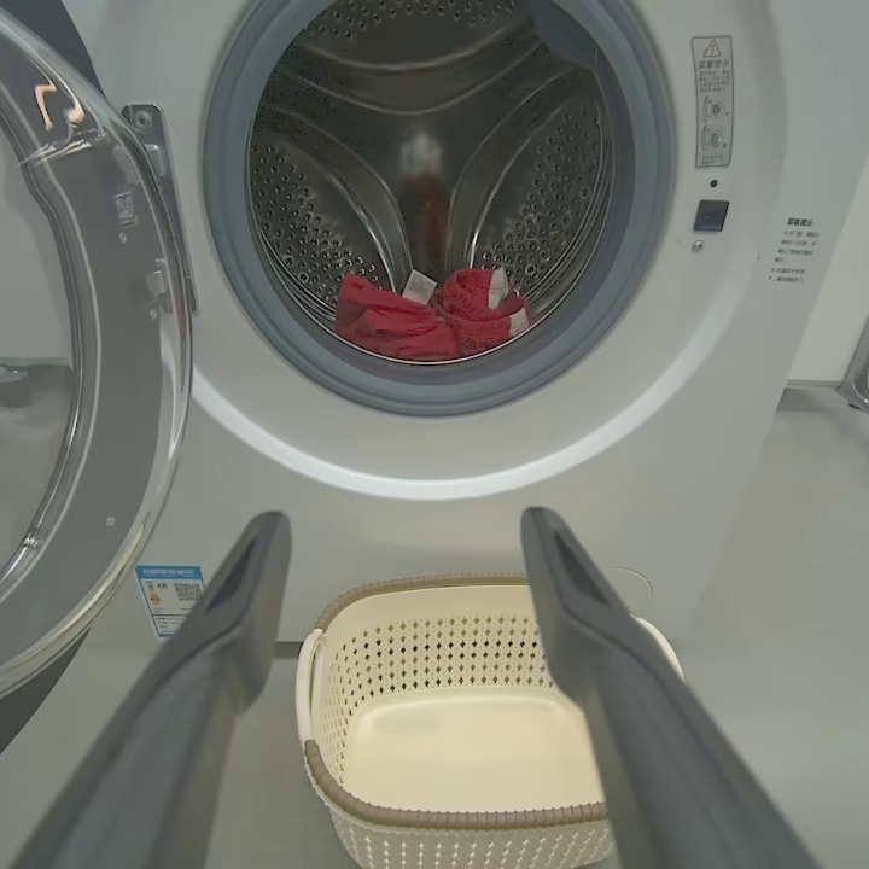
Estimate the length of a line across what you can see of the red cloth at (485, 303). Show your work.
Real size ≈ 6.4 cm
Edge pixels: (450, 324), (511, 289)
Size in pixels = sqrt((511 - 450)^2 + (324 - 289)^2) = 70 px
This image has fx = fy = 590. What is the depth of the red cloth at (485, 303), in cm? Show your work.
Distance from the camera = focal length * real size / size in pixels = 590 * 6.4 / 70 = 53.9 cm
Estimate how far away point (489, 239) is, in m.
0.73
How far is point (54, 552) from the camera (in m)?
0.29
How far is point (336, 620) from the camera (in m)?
0.51
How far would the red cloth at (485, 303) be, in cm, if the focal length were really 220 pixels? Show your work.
Distance from the camera = focal length * real size / size in pixels = 220 * 6.4 / 70 = 20.1 cm
